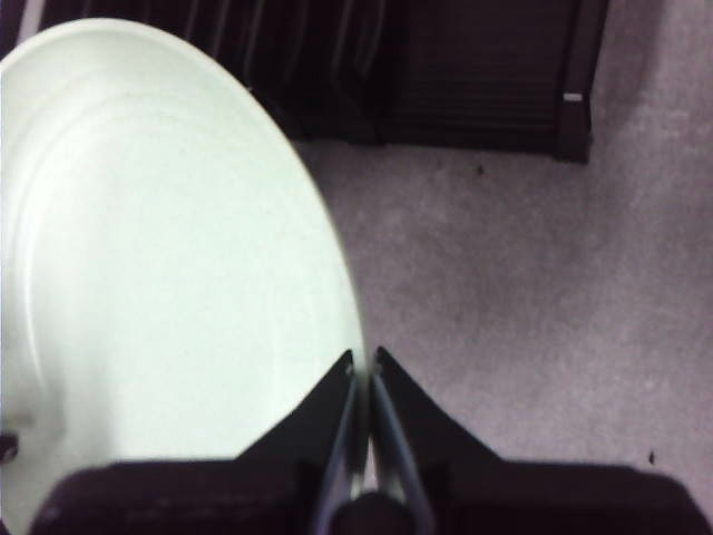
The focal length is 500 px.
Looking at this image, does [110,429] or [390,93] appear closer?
[110,429]

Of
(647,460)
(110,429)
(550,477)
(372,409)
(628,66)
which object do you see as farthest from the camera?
(628,66)

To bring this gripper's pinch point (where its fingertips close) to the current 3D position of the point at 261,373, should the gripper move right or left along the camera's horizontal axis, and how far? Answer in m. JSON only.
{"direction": "left", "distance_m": 0.034}

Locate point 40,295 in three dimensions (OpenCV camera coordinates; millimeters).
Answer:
(-128, 12, 200)

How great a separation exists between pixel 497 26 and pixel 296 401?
239 mm

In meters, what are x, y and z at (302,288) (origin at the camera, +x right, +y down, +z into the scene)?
(-0.019, 0.007, 0.149)

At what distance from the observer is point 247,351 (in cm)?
16.2

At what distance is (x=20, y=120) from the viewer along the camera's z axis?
17.8cm

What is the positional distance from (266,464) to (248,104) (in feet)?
0.359

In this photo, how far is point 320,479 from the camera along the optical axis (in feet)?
0.240

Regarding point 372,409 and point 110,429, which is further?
point 110,429

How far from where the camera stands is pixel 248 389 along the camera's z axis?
163 millimetres

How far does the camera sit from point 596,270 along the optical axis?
0.836ft

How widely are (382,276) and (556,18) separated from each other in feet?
0.556

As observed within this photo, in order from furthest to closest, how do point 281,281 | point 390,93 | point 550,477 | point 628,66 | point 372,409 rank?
point 390,93
point 628,66
point 281,281
point 372,409
point 550,477

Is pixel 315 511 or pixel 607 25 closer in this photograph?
pixel 315 511

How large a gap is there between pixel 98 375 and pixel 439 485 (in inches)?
6.71

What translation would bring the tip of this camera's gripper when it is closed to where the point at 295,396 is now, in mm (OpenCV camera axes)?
(-22, 10, 31)

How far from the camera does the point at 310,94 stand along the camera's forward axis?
1.018 feet

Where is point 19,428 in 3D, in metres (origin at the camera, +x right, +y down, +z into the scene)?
(-0.138, 0.065, 0.200)

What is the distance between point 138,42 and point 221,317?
0.287 ft

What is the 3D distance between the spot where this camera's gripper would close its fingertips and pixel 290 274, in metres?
0.045

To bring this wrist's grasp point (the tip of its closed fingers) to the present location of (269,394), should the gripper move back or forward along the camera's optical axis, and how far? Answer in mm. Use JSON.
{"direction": "forward", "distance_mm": 36}

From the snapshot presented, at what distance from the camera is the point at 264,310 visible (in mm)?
157

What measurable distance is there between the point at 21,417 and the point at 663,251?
29.2 centimetres

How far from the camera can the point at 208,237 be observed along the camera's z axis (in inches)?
6.42

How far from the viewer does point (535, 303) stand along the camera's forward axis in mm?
265
